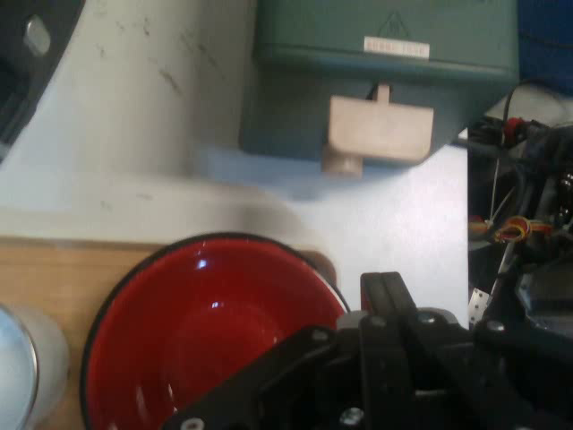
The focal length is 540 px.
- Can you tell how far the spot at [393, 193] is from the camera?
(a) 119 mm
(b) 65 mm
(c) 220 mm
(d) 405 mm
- (d) 405 mm
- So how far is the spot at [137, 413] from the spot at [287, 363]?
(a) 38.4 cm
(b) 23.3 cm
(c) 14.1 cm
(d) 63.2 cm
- (b) 23.3 cm
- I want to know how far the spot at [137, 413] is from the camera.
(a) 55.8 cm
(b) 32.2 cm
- (b) 32.2 cm
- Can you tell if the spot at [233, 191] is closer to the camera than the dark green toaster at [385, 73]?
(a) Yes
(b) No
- (b) No
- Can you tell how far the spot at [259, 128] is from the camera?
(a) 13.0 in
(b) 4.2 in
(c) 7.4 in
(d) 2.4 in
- (a) 13.0 in
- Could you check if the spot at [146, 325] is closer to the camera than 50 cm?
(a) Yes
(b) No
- (a) Yes
